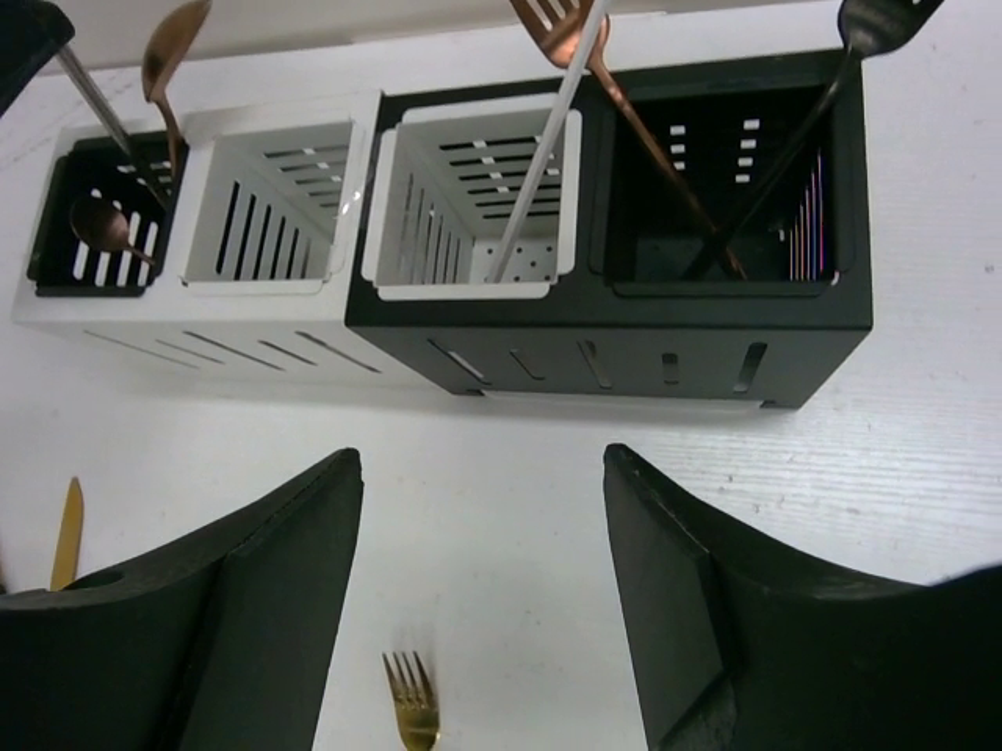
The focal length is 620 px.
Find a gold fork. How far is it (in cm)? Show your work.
Position in the image: (410, 704)
Edge pixels: (395, 704), (434, 695)
Size in the image = sqrt((434 - 395)^2 + (704 - 695)^2) = 40 px
Physical size ≈ 2.2 cm
Distance = focal length * physical size / size in the image = 620 * 2.2 / 40 = 34.1 cm
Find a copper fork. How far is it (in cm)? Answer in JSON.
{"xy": [567, 28], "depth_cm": 22.3}
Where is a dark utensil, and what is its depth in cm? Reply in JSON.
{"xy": [879, 24], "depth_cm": 19.6}
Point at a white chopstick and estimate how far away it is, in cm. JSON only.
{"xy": [545, 147], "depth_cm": 24.6}
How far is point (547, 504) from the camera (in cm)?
33.6
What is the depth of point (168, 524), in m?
0.399
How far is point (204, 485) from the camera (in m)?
0.399
